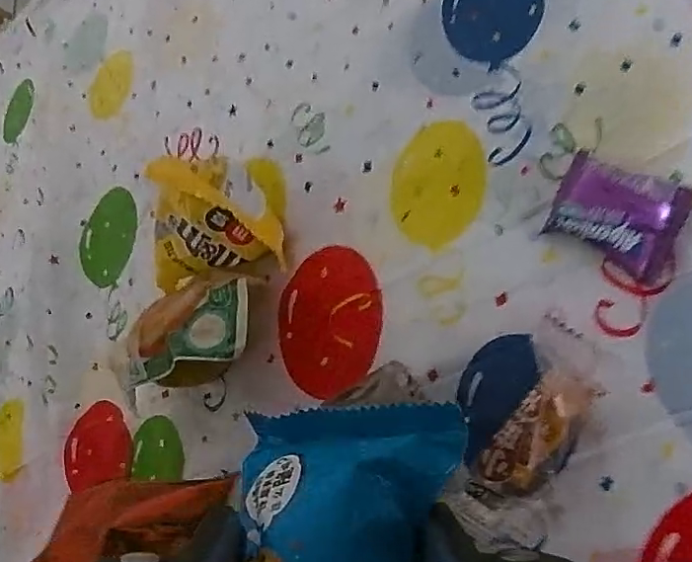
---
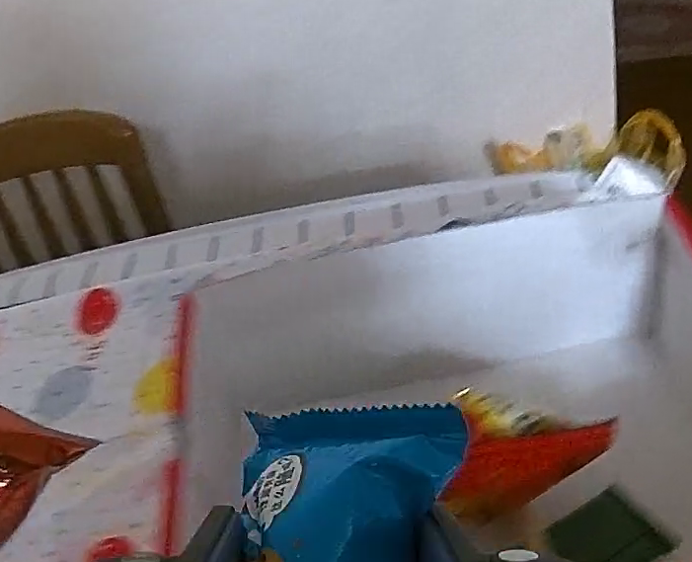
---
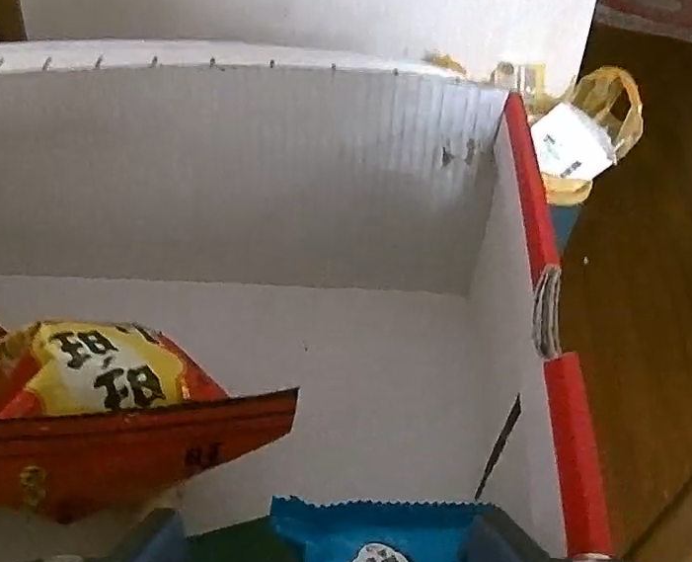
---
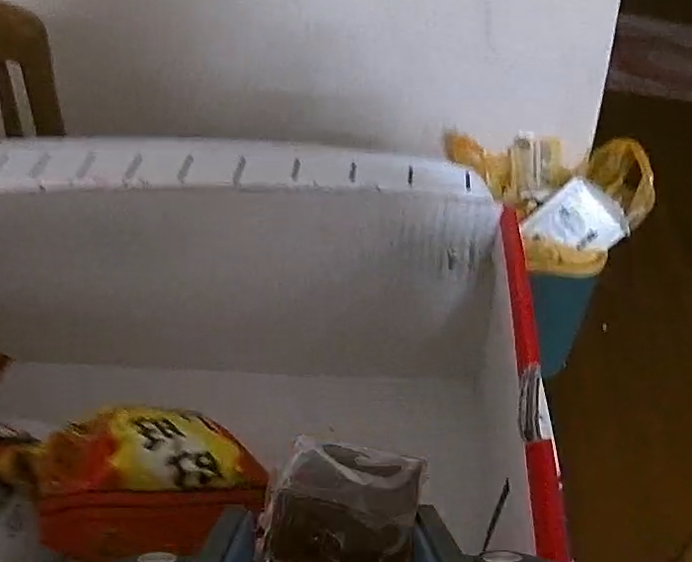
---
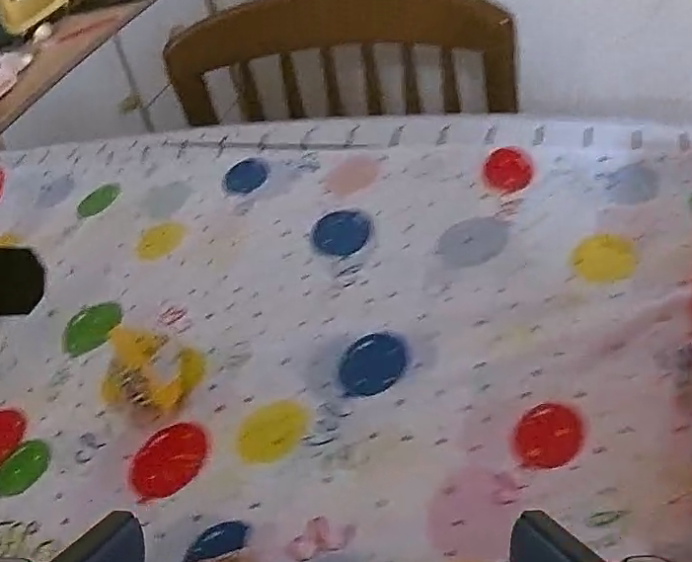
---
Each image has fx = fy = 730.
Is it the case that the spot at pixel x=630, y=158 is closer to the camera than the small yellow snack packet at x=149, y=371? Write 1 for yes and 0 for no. 0
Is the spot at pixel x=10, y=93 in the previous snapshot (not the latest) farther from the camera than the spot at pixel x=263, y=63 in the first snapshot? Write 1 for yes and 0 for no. 1
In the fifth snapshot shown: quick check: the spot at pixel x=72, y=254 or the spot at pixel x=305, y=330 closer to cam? the spot at pixel x=305, y=330
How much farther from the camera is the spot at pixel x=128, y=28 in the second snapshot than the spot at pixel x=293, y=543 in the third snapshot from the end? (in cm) 92.5cm
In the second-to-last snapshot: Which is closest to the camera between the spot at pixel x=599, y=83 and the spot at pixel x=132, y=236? the spot at pixel x=132, y=236
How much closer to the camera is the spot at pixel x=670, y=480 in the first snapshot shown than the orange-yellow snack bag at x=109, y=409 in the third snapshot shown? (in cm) 2.9cm
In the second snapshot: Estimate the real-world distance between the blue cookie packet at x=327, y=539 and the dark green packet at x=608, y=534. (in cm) 25.7cm
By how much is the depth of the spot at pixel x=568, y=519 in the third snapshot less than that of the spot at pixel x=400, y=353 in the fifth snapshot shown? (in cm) 26.1cm
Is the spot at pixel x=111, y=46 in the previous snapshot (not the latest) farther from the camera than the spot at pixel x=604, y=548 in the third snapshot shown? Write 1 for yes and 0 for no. 1
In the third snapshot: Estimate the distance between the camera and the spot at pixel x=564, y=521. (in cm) 14.6cm
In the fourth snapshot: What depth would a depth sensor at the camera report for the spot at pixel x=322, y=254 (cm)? 31.1cm
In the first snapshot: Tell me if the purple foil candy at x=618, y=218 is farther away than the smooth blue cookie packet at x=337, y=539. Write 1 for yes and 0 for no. 1
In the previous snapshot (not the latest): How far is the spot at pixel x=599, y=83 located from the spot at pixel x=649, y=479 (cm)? 66.8cm
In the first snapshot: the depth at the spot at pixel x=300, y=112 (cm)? 28.2cm
